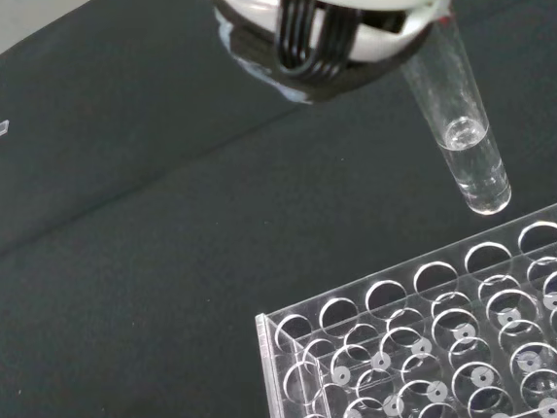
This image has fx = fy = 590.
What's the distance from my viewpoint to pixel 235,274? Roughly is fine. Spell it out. forty-one centimetres
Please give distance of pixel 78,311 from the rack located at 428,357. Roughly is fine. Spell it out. twenty-six centimetres
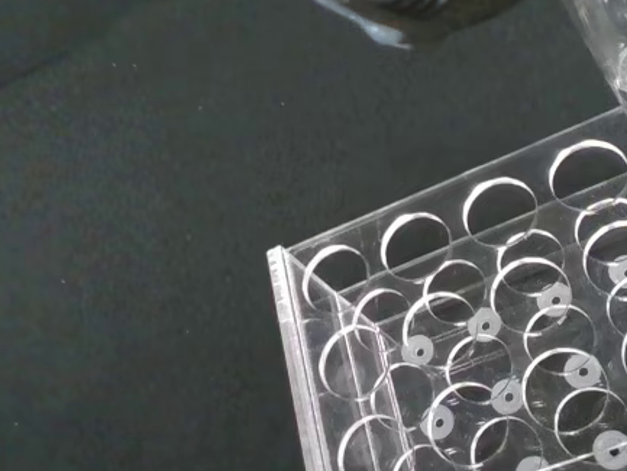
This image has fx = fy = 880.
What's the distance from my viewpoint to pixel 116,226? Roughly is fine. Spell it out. thirty-seven centimetres
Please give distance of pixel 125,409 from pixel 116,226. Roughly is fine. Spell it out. eight centimetres
